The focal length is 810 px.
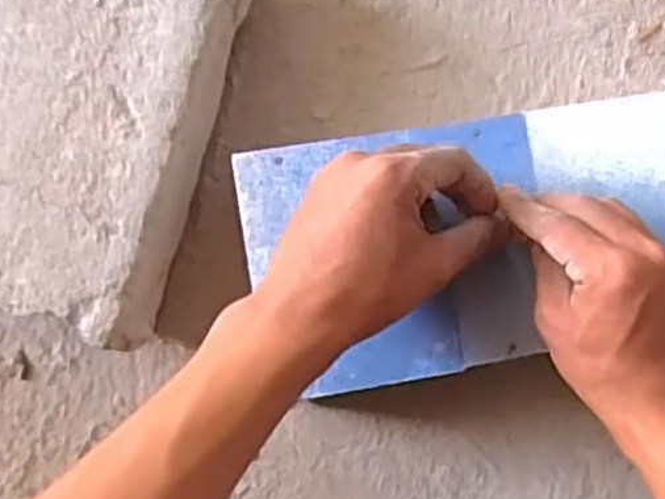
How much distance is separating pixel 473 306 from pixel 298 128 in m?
0.172

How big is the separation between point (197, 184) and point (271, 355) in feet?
0.692

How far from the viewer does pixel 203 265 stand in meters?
0.543

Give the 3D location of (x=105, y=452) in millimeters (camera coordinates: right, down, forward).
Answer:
(-79, 74, 322)

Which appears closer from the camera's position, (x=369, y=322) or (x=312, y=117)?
(x=369, y=322)

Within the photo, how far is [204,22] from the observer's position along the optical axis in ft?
1.558

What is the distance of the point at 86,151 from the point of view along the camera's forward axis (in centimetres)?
47.4

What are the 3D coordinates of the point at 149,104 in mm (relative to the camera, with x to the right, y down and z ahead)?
(-95, -79, 474)

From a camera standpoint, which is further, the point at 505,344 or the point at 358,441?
the point at 358,441

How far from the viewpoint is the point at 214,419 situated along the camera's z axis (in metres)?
0.329

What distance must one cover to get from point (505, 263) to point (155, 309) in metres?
0.214

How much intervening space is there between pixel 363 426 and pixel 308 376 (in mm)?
181

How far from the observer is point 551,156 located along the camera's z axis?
0.446 metres

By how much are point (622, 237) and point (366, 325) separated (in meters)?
0.128

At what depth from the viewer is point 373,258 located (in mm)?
369

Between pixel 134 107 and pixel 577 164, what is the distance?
0.245 meters

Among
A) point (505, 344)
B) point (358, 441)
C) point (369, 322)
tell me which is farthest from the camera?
point (358, 441)

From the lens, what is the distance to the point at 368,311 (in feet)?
1.220

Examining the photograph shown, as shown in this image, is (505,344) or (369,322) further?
(505,344)

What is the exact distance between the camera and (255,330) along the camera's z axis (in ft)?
1.178

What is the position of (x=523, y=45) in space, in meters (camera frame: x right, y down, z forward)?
(0.127, -0.136, 0.526)

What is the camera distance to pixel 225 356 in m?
0.350

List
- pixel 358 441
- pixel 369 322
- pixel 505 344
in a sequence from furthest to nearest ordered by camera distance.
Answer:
pixel 358 441, pixel 505 344, pixel 369 322
